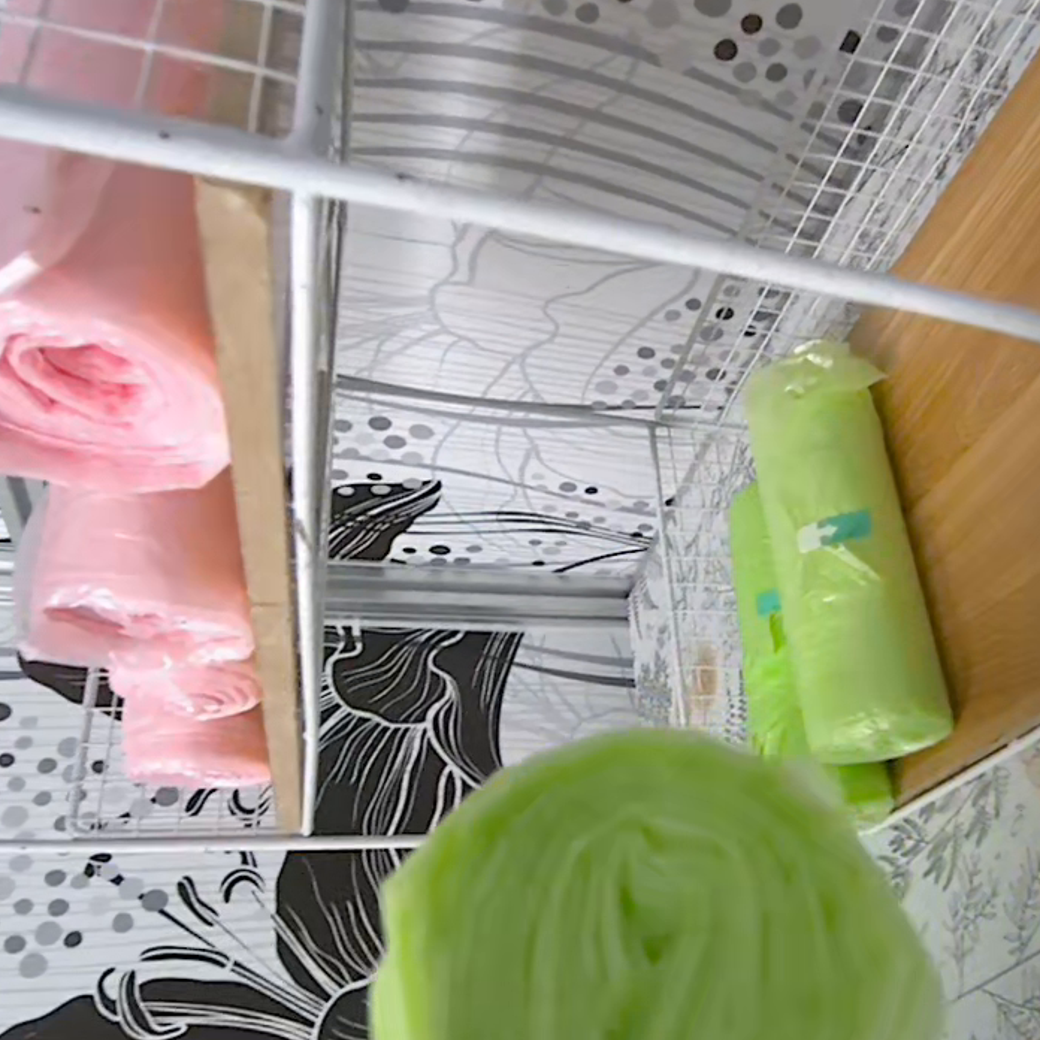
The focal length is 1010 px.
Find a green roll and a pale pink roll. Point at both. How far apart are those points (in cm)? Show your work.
Green roll: at (868, 673), depth: about 36.5 cm
Pale pink roll: at (53, 348), depth: about 17.2 cm
Offset across the image: about 19.6 cm
Depth offset = 36.5 - 17.2 = 19.3 cm
Distance = sqrt(offset across the image^2 + depth offset^2) = sqrt(19.6^2 + 19.3^2) = 27.5 cm
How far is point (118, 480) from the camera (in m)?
0.191
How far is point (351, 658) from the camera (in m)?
0.778
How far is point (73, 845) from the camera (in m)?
0.645
